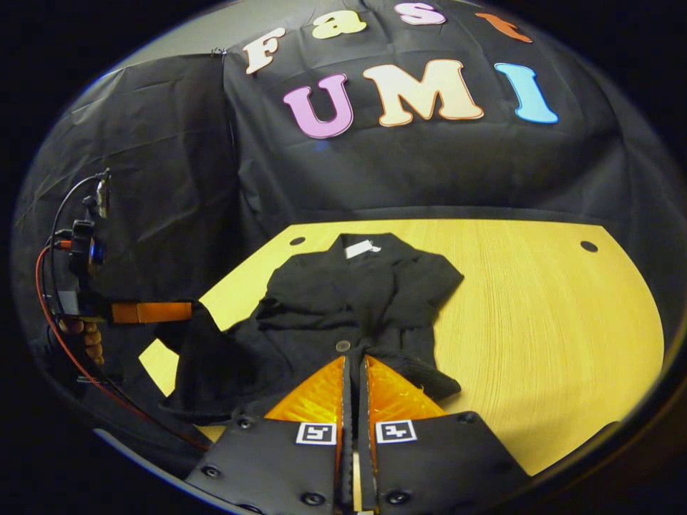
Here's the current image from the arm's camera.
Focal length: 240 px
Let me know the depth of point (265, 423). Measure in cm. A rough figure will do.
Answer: 6 cm
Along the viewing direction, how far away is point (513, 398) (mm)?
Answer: 162 mm
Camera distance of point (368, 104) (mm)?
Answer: 683 mm
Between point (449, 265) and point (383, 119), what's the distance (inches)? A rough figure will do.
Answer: 25 in
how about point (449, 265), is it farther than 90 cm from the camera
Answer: No
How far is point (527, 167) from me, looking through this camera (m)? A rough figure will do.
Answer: 0.57 m
